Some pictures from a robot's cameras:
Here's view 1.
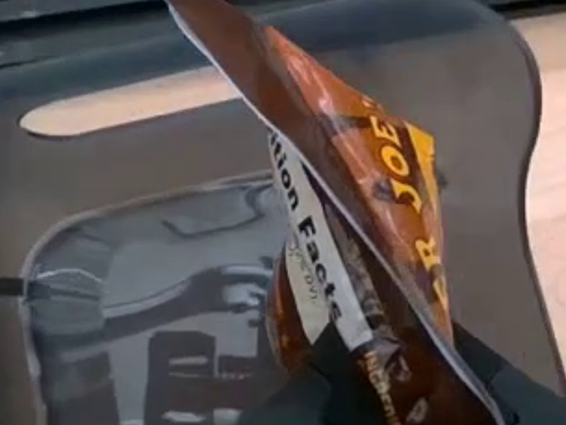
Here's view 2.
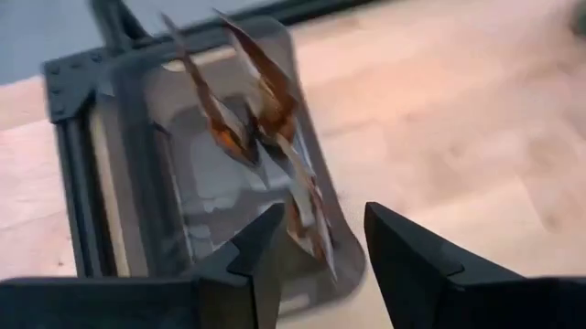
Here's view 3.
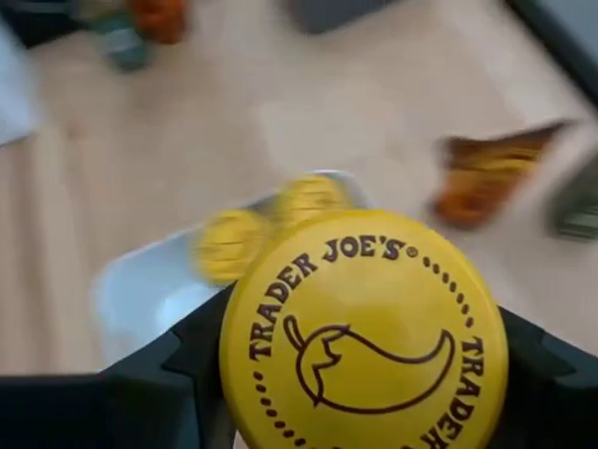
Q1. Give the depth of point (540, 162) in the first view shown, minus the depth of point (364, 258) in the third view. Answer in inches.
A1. 4.4 inches

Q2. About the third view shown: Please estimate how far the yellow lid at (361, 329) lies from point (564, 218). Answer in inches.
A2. approx. 12.3 inches

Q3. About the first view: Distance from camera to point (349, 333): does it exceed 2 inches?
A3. yes

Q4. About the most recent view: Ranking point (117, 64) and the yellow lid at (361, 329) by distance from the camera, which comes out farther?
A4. point (117, 64)

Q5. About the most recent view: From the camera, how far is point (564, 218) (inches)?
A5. approx. 12.1 inches

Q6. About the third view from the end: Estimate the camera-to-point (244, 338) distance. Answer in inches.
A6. approx. 6.8 inches

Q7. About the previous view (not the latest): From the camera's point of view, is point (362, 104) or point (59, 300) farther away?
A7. point (362, 104)

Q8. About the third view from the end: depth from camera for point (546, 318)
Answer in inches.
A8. approx. 6.7 inches

